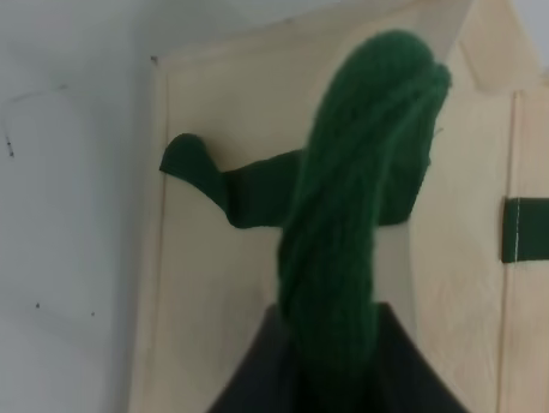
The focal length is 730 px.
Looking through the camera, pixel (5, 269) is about 47.4 centimetres away.
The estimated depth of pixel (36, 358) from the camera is 46.4 centimetres.
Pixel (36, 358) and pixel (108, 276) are 6.4 centimetres apart.
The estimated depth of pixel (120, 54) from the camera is 49.2 centimetres.
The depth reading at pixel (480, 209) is 43.0 centimetres.
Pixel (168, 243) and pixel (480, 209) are 19.0 centimetres apart.
